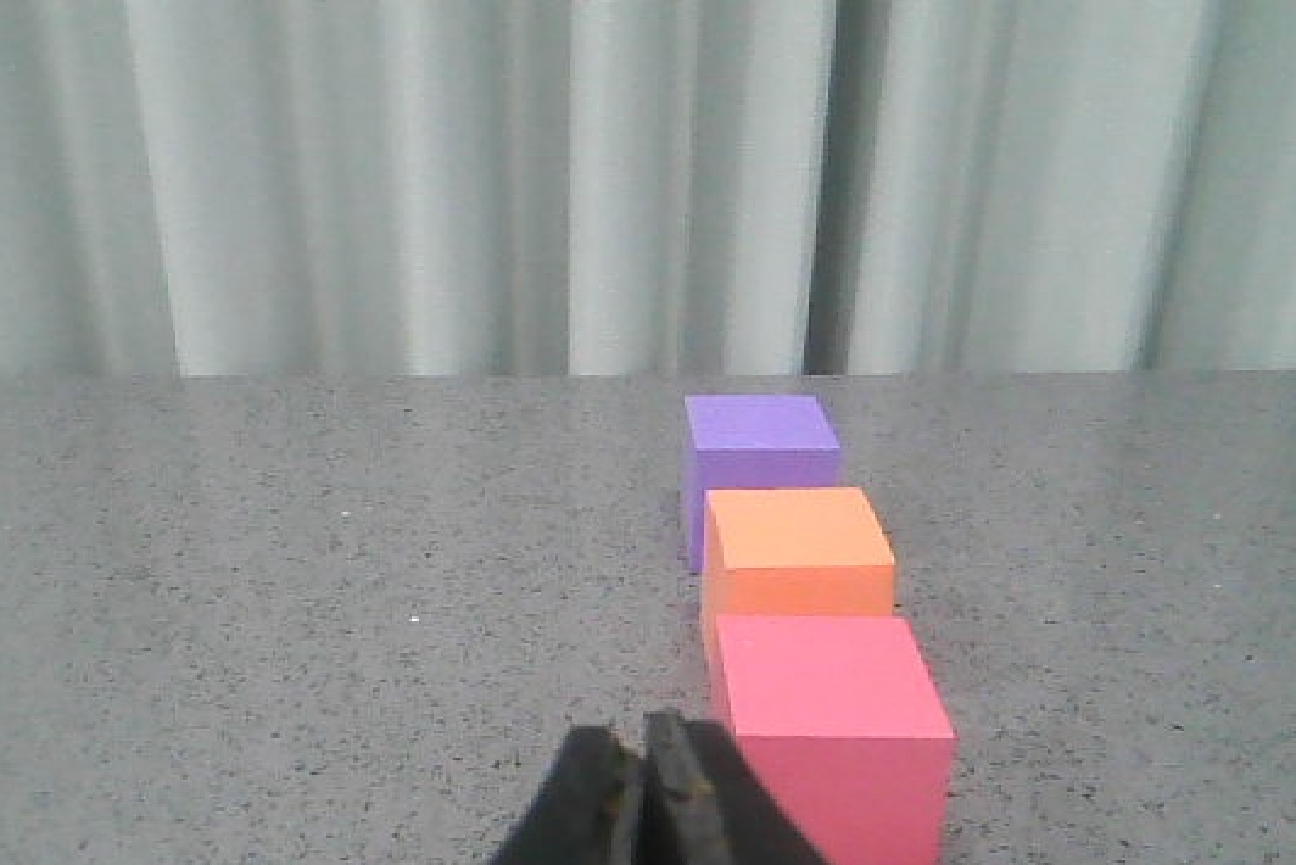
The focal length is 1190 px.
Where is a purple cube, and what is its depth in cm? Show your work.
Location: (753, 439)
Edges: (683, 483), (836, 483)
Apparent span = 836 − 683 = 153 px
Physical span ≈ 6.5 cm
Distance from the camera = focal length × physical span ÷ apparent span = 1190 × 6.5 ÷ 153 = 50.6 cm
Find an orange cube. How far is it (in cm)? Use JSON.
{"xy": [788, 549], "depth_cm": 41.2}
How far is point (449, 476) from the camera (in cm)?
59.8
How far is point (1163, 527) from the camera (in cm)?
56.0
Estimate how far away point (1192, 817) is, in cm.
38.7
